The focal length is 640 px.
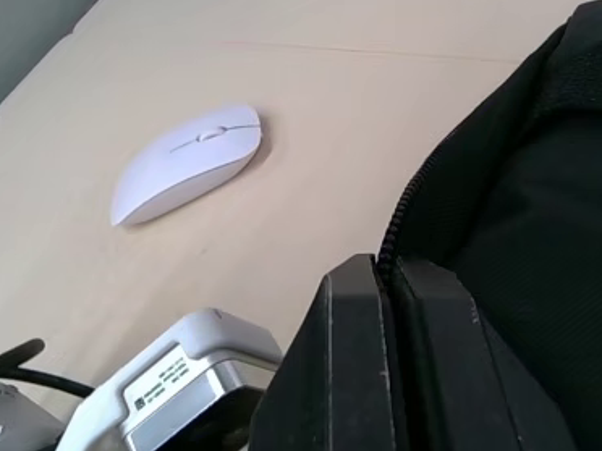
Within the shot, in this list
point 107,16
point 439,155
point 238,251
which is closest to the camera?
point 439,155

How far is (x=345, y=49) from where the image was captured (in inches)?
15.22

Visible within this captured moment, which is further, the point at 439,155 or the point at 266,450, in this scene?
the point at 439,155

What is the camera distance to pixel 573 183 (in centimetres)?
11.8

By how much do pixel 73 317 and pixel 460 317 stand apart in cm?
34.7

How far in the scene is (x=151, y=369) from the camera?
0.564 feet

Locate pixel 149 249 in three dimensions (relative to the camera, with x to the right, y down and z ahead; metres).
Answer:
(-0.090, 0.014, 0.382)

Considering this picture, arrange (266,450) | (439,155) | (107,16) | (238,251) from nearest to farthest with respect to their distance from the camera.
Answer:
(266,450)
(439,155)
(238,251)
(107,16)

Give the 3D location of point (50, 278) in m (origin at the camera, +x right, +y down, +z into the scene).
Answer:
(-0.163, 0.035, 0.420)

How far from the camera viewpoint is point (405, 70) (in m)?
0.344

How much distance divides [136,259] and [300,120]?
0.418 feet

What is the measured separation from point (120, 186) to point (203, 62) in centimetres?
13.1

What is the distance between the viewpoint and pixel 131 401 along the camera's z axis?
0.172m

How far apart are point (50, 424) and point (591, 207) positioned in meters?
0.199

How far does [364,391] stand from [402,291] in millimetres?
21

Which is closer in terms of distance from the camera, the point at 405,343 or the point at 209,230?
the point at 405,343

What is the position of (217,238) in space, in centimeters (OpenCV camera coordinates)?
(-4.6, 0.7, 35.3)

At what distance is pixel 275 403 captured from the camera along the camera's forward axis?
6.7 cm

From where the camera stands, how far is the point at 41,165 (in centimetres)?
53.6

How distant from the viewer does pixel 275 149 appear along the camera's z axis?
37.0cm

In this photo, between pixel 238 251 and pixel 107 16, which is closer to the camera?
pixel 238 251

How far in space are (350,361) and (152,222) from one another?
0.342 m

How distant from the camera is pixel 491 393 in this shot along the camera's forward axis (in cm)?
6.4
